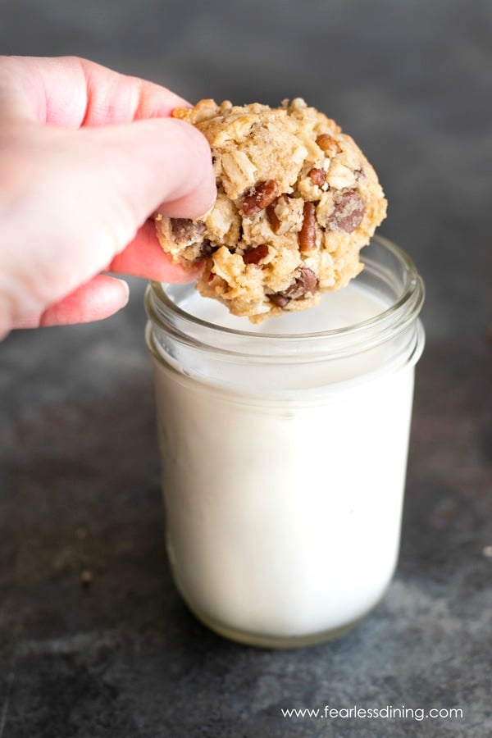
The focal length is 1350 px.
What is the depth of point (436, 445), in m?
0.47
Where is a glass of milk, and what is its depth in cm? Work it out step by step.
Position in the image: (287, 450)
Edge pixels: (261, 644), (372, 240)
Span in pixels = sqrt((372 - 261)**2 + (644 - 240)**2) = 419 px
Real span ~ 11.2 cm
Depth = focal length * real span / span in pixels = 1350 * 11.2 / 419 = 36.1 cm
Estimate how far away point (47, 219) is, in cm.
27.2
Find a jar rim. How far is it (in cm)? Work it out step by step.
Position in the image: (283, 340)
Edge pixels: (155, 325), (421, 306)
Span in pixels = sqrt((421 - 155)**2 + (325 - 306)**2) = 267 px
Real span ~ 6.9 cm
Depth = focal length * real span / span in pixels = 1350 * 6.9 / 267 = 34.9 cm
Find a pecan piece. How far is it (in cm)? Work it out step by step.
Position in the image: (307, 228)
Edge pixels: (306, 250), (310, 202)
Span in pixels = sqrt((310 - 306)**2 + (250 - 202)**2) = 48 px
Real span ~ 1.2 cm
Depth = focal length * real span / span in pixels = 1350 * 1.2 / 48 = 33.8 cm
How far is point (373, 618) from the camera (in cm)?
40.3
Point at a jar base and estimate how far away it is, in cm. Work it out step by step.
Position in the image: (276, 639)
Edge pixels: (194, 616), (355, 627)
Span in pixels = sqrt((355 - 194)**2 + (627 - 616)**2) = 161 px
Real span ~ 4.6 cm
Depth = focal length * real span / span in pixels = 1350 * 4.6 / 161 = 38.6 cm
